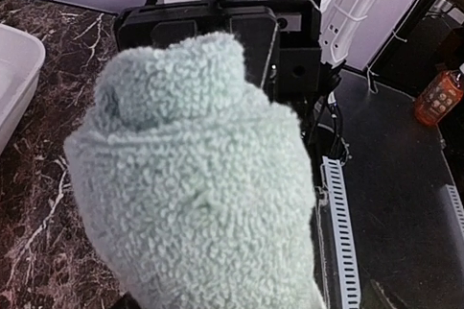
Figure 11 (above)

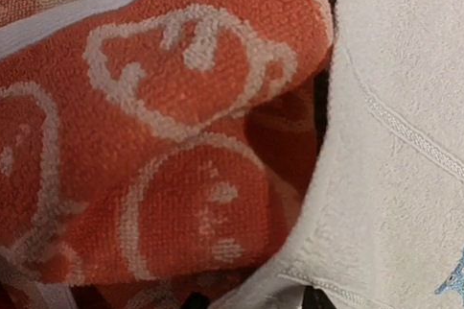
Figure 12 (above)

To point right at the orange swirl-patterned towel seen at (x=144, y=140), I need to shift 0.024 m left and 0.058 m up.
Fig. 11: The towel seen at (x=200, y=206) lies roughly 0.054 m from the fingertips.
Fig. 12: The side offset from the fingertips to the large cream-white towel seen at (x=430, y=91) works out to 0.074 m right.
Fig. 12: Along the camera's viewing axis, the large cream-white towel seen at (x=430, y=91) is 0.125 m out.
